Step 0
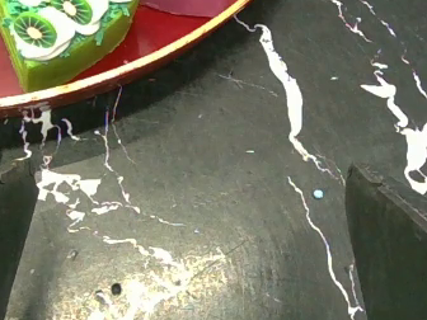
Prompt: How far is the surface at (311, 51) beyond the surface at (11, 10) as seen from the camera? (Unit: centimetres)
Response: 5.7 centimetres

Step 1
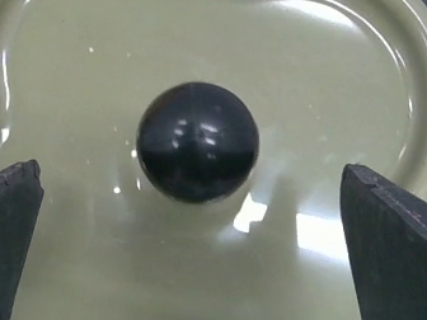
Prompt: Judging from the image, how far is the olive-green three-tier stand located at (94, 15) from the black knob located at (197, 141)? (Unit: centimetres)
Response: 9.2 centimetres

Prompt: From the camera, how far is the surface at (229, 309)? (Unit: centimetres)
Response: 18.7 centimetres

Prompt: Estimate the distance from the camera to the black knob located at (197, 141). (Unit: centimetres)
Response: 12.5 centimetres

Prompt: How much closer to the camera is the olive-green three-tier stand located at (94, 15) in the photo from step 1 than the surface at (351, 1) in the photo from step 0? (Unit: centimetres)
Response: 3.3 centimetres

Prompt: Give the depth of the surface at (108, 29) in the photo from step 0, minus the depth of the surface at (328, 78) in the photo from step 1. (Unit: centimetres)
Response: -2.6 centimetres

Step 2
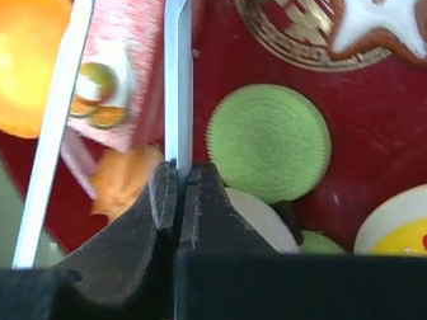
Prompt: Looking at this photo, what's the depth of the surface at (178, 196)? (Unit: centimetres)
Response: 11.7 centimetres

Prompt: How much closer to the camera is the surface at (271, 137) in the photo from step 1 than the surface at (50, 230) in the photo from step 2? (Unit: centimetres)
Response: 3.9 centimetres

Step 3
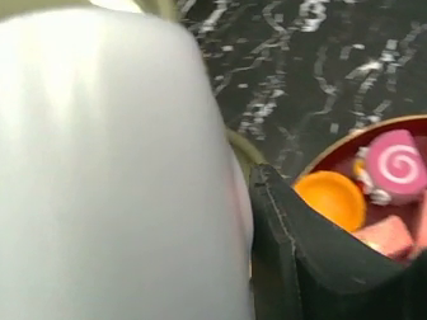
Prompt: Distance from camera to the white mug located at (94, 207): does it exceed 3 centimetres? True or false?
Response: true

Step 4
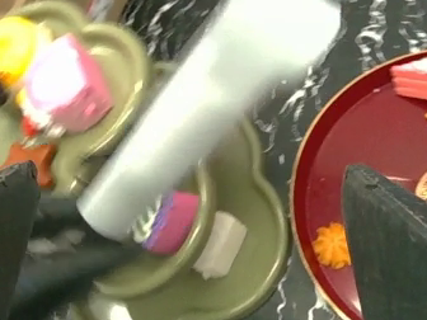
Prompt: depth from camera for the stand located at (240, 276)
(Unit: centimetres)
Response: 55.0 centimetres

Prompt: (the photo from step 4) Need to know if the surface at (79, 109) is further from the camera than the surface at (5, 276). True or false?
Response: true

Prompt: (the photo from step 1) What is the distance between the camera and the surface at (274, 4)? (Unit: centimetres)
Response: 20.0 centimetres

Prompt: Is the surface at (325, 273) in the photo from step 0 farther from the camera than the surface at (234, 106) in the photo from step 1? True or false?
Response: true

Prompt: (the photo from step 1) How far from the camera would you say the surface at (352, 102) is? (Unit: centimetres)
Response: 19.6 centimetres

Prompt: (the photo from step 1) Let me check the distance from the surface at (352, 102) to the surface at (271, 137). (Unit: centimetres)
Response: 3.2 centimetres

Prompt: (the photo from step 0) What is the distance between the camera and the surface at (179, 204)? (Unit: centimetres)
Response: 18.7 centimetres

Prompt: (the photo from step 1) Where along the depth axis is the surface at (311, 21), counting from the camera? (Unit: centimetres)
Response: 19.9 centimetres

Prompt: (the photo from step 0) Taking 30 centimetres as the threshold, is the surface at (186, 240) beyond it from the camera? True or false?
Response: false

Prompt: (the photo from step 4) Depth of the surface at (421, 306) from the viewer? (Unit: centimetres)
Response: 9.7 centimetres

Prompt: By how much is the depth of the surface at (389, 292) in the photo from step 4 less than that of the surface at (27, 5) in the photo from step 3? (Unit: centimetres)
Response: 22.0 centimetres

